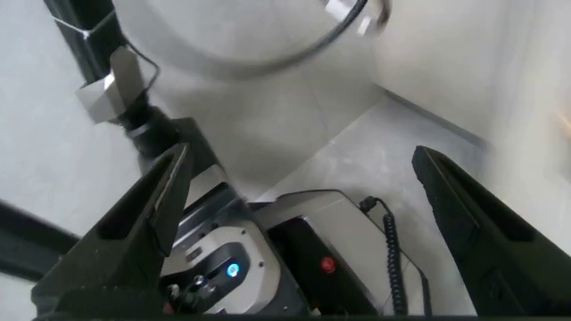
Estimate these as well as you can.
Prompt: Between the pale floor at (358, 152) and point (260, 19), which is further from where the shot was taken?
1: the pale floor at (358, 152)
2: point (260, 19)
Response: 1

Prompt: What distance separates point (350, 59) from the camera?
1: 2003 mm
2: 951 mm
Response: 2

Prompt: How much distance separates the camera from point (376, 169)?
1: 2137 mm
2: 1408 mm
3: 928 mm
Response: 3

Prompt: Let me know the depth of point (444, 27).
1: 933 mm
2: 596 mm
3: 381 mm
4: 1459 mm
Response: 2

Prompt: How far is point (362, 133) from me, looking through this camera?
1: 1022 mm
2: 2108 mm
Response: 1

